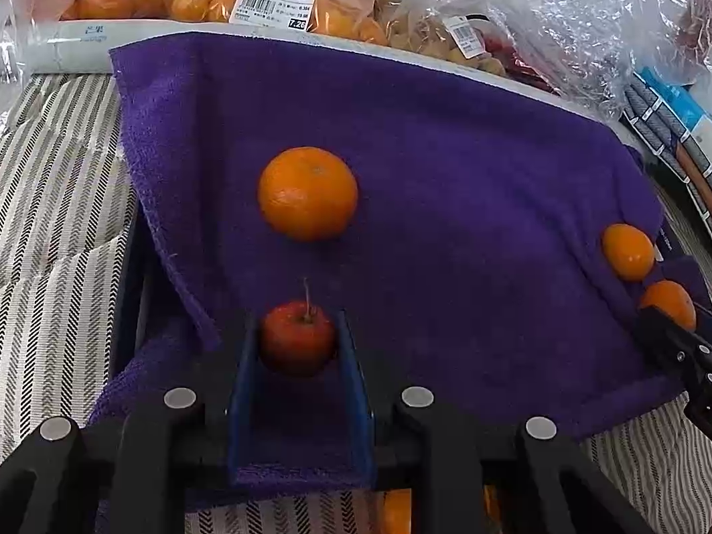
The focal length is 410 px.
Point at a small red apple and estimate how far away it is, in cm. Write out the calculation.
Position in the image: (297, 338)
Edge pixels: (289, 302), (306, 374)
Size in pixels = √((306 − 289)² + (374 − 302)²) = 74 px
Real size ≈ 2.1 cm
Distance from the camera = focal length × real size / size in pixels = 410 × 2.1 / 74 = 11.6 cm
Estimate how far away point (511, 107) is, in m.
0.249
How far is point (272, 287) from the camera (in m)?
0.156
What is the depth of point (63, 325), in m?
0.134
